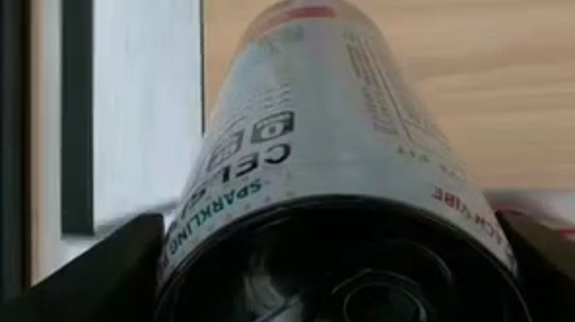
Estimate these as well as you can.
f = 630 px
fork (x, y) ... Not in the image.
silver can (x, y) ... (x=331, y=194)
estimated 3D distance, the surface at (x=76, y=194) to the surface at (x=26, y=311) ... 32cm.
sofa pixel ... Not in this picture.
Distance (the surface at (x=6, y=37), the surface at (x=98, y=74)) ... 6cm.
